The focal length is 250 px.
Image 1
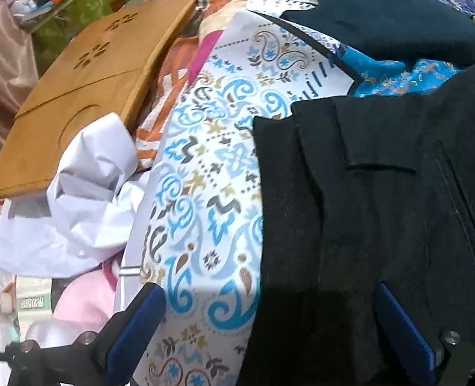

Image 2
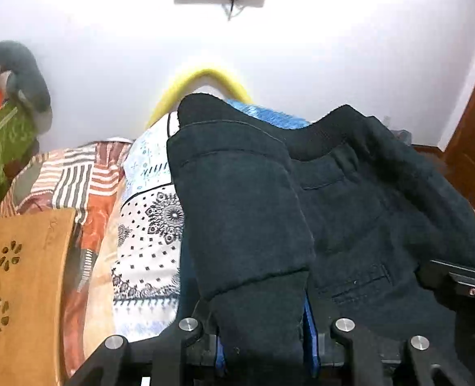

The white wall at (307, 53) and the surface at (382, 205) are 129 cm apart.
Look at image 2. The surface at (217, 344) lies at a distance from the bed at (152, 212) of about 37 cm.
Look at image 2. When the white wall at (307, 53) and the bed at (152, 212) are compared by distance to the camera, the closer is the bed.
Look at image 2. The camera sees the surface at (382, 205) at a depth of 16 cm.
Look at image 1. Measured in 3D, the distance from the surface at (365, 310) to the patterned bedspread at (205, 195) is 9 cm.
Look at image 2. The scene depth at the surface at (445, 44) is 111 cm.
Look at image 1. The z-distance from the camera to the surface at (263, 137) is 13 cm.
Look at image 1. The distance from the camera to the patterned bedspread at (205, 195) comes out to 12 cm.
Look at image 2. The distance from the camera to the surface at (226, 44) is 107 cm.
